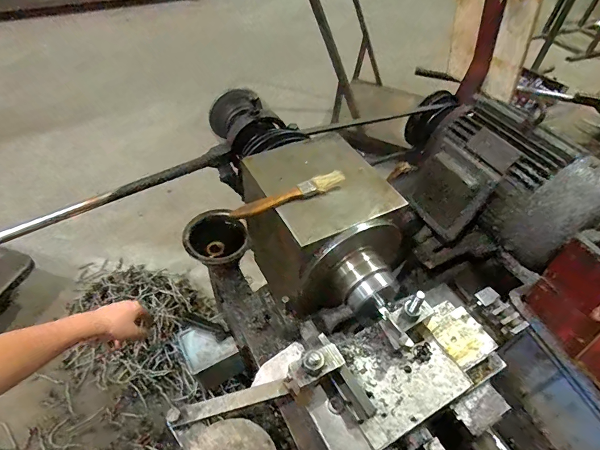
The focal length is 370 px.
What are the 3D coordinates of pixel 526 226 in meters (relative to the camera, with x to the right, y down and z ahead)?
(0.357, 0.003, 0.578)

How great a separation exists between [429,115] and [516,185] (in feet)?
0.802

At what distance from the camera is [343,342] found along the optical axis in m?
0.436

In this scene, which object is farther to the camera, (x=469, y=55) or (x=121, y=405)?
(x=121, y=405)

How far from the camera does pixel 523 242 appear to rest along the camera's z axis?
1.931 ft

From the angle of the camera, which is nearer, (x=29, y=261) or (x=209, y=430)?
(x=209, y=430)

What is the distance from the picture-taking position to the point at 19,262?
1342 millimetres

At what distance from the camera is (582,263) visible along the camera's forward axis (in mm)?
517

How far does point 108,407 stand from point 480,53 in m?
1.489

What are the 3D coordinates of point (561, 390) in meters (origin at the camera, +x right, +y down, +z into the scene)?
(0.389, 0.247, 0.545)

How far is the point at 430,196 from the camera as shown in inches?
24.81

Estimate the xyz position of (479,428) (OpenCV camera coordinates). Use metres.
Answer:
(0.212, 0.241, 0.433)

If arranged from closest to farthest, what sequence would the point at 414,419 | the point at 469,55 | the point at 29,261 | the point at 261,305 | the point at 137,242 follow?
the point at 414,419
the point at 261,305
the point at 469,55
the point at 29,261
the point at 137,242

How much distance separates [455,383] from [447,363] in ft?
0.075

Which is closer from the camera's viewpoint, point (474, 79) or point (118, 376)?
point (474, 79)

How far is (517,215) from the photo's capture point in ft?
1.903

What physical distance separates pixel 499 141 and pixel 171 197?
1.652 m

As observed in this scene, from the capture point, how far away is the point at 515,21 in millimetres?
714

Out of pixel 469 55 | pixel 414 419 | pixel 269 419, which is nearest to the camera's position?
pixel 414 419

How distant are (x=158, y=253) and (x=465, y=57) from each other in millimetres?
1356

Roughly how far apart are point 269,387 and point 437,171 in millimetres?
429

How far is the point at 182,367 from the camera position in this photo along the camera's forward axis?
1257 mm

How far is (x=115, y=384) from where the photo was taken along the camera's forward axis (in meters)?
1.254
